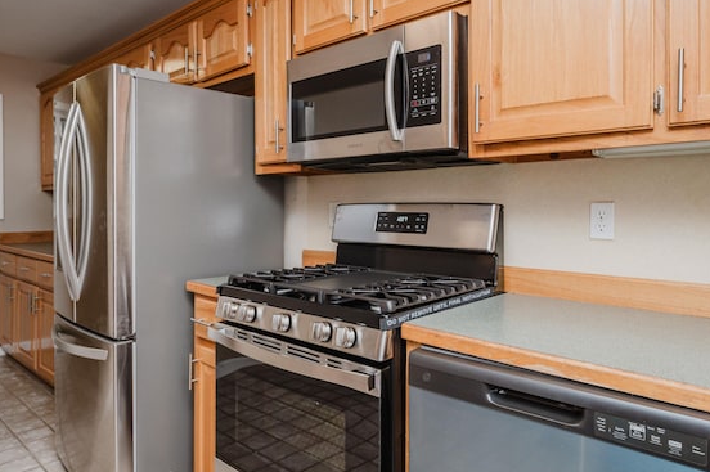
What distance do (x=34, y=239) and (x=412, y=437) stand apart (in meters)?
4.13

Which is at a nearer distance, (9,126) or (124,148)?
(124,148)

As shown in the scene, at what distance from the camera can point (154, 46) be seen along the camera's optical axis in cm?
284

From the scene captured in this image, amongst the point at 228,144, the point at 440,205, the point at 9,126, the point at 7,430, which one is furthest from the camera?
the point at 9,126

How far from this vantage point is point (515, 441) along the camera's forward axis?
41.2 inches

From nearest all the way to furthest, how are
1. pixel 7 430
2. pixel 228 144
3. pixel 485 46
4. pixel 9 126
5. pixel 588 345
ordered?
pixel 588 345
pixel 485 46
pixel 228 144
pixel 7 430
pixel 9 126

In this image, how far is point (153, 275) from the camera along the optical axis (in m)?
2.01

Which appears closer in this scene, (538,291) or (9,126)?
(538,291)

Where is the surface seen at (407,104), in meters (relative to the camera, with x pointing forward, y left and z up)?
(1.64, -0.17, 0.43)

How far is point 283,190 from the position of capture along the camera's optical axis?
2.55 m

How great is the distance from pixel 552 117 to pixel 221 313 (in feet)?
4.13

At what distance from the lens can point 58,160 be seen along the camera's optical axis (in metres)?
2.27

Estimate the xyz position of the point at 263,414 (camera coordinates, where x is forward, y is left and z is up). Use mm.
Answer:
(1674, 307, -598)

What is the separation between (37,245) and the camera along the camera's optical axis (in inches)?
159

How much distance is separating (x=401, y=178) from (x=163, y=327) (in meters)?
1.16

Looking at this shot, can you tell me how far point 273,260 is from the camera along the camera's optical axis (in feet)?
8.19

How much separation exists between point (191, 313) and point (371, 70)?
1242 millimetres

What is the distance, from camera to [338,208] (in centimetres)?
227

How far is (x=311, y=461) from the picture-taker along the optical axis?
151 centimetres

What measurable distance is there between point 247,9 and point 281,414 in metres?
1.72

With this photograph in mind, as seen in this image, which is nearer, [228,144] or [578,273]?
[578,273]

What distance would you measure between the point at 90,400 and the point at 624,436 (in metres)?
2.00

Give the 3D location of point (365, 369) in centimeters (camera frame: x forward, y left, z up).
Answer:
(133, -3, -36)
